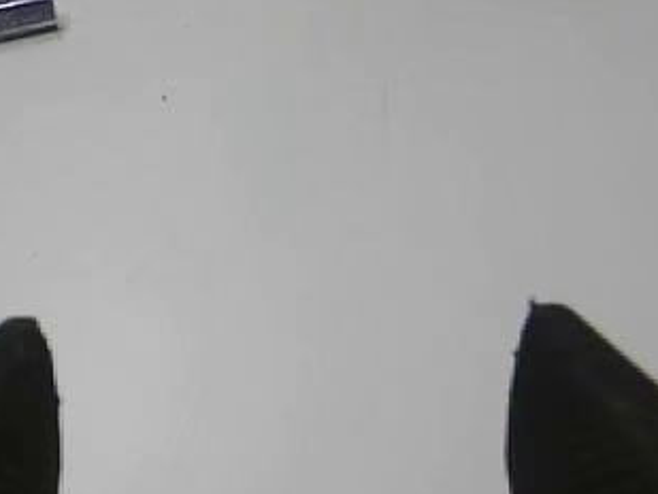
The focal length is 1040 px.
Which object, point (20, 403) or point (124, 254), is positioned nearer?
point (20, 403)

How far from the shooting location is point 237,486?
1.127 feet

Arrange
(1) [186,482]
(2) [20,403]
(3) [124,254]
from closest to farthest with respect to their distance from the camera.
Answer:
(2) [20,403], (1) [186,482], (3) [124,254]

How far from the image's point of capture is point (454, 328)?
37.9cm

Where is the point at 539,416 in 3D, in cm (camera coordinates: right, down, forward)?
(2.2, 1.8, 11.1)

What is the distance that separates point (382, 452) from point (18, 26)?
24.3 centimetres

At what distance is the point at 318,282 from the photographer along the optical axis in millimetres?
388

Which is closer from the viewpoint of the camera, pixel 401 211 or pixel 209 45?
pixel 401 211

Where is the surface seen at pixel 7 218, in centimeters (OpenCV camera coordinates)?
(-12.3, -1.1, 39.7)

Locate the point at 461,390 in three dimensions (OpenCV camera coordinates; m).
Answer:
(0.045, 0.049, 0.366)

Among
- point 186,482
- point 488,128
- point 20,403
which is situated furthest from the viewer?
point 488,128

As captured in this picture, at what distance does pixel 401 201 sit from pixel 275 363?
8.6 centimetres

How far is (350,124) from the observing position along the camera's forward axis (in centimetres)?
43.2

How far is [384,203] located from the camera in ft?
1.342

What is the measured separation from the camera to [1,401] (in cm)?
9.8

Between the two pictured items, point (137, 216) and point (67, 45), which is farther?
point (67, 45)

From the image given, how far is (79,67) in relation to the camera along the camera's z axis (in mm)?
443

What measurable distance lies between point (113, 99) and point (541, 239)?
0.605ft

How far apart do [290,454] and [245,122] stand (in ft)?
0.478

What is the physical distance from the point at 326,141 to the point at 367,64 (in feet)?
0.156

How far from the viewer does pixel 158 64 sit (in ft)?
1.462

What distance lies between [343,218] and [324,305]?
0.131 ft

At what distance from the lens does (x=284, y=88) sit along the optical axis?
0.442 m
